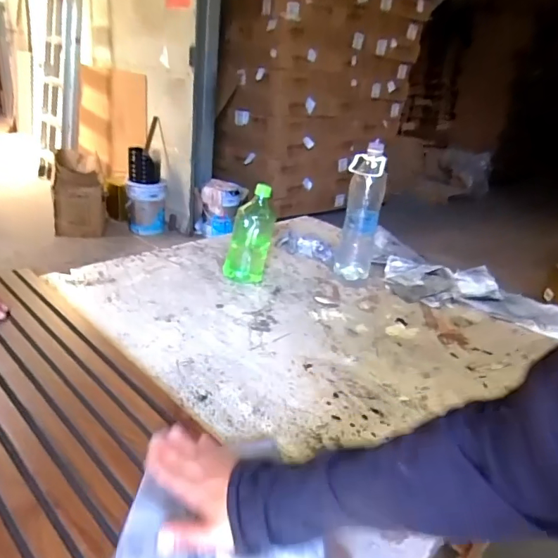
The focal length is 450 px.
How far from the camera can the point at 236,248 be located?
3.035 ft

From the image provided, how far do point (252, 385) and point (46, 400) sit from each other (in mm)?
275

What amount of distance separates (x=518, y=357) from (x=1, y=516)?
0.81 meters

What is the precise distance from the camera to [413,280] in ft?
3.47

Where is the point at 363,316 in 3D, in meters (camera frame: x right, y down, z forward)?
(0.167, 0.075, 0.894)

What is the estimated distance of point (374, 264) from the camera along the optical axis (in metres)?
1.15

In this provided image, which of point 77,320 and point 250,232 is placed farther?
point 250,232

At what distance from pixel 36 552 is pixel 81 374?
0.821 feet

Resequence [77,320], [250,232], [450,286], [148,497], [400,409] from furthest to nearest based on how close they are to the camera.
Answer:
[450,286]
[250,232]
[77,320]
[400,409]
[148,497]

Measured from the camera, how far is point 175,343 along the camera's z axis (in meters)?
0.72

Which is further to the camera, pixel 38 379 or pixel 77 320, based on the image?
pixel 77 320

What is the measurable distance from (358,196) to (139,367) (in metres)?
0.61

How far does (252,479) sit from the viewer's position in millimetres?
424

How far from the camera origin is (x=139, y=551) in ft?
1.29

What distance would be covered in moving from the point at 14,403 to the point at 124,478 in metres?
0.18

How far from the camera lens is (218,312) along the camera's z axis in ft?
2.71

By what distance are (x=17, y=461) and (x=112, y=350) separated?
226 mm

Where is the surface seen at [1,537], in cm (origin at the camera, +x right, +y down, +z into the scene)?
(-25.0, 23.4, 39.1)

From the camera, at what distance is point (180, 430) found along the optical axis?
514 millimetres

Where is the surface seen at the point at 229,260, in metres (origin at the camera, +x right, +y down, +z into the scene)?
(-0.104, -0.039, 0.936)

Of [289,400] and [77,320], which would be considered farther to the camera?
[77,320]

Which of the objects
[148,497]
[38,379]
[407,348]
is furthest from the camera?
[407,348]

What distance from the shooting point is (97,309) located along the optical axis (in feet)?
2.55
